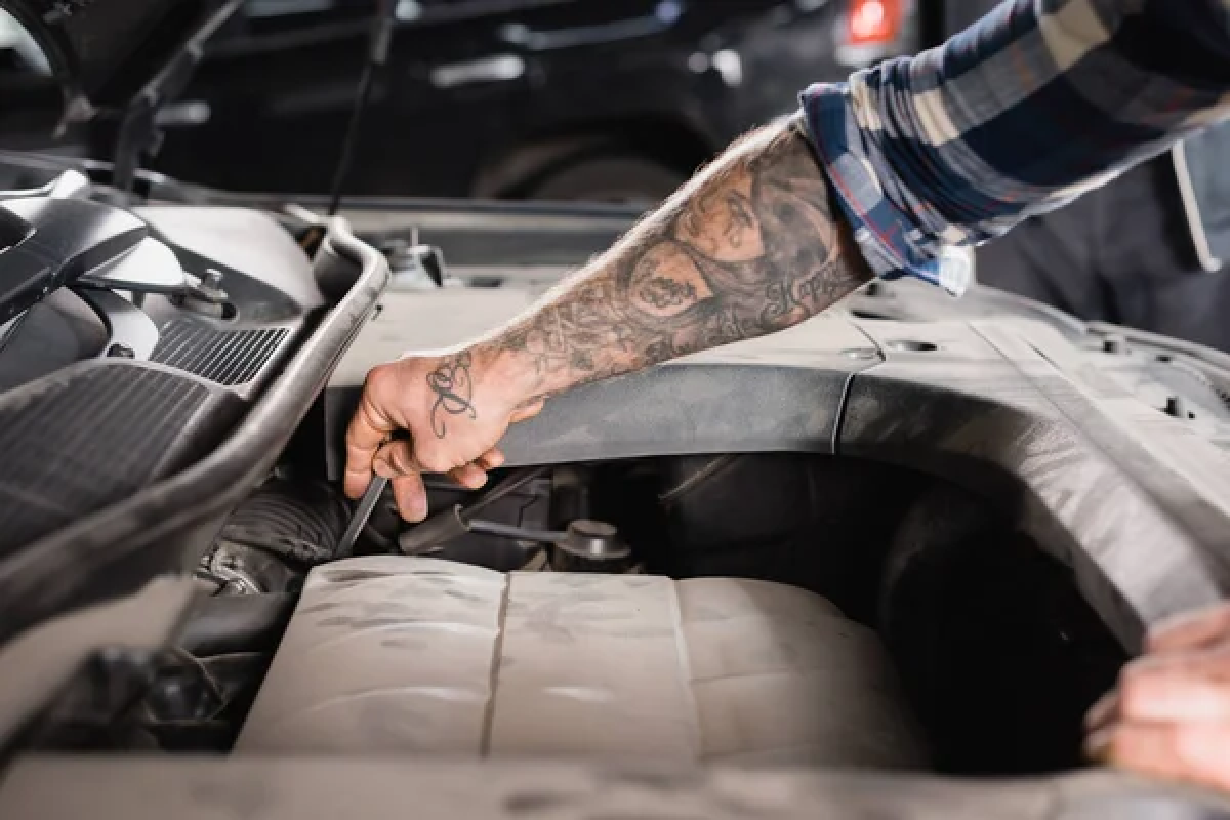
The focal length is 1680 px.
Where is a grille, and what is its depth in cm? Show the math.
Location: (218, 351)
Edges: (154, 349), (275, 351)
Apparent size = sqrt((275 - 154)^2 + (351 - 349)^2) = 121 px
True size: about 8.6 cm
Depth = focal length * true size / apparent size = 1680 * 8.6 / 121 = 119.4 cm
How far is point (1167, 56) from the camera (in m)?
1.06
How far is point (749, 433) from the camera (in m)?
1.29
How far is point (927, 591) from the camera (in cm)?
119.3
